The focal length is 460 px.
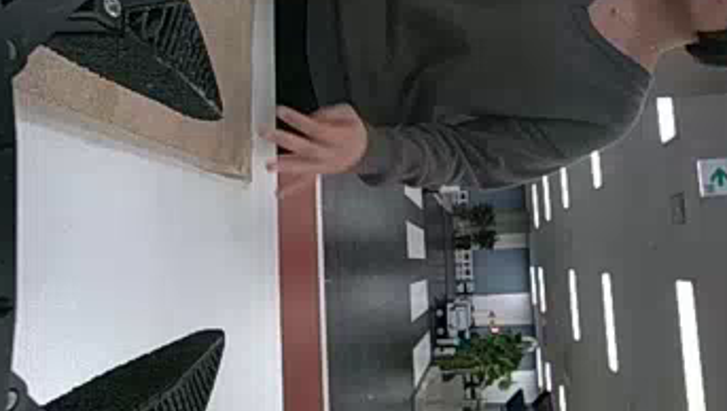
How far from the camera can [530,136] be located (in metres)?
0.793

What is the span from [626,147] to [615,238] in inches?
48.30

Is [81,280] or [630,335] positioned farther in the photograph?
[630,335]

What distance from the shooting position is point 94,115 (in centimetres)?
36.2

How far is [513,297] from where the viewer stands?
29.920ft

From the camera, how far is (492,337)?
30.050 ft

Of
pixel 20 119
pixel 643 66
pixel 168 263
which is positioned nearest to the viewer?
pixel 20 119

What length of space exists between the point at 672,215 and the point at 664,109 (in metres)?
0.896

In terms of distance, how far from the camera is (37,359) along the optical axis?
307 millimetres

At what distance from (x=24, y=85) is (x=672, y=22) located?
0.868 m

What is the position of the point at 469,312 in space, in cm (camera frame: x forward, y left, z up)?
(947.5, -224.1, -225.6)

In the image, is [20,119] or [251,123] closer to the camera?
[20,119]

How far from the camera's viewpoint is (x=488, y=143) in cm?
79.3

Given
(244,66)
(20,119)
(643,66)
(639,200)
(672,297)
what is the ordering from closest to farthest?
(20,119) < (244,66) < (643,66) < (672,297) < (639,200)

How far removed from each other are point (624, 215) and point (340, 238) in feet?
11.420

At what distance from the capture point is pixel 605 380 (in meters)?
6.161

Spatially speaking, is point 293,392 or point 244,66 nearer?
point 244,66

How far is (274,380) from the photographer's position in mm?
605

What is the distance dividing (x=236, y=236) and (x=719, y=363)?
12.481 ft

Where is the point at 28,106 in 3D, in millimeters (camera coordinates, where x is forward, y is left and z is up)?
(317, 216, 64)

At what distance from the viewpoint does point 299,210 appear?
2907mm

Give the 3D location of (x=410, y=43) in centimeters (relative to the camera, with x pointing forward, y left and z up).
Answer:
(82.9, -8.5, 29.0)

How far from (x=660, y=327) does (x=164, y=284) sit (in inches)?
191.65
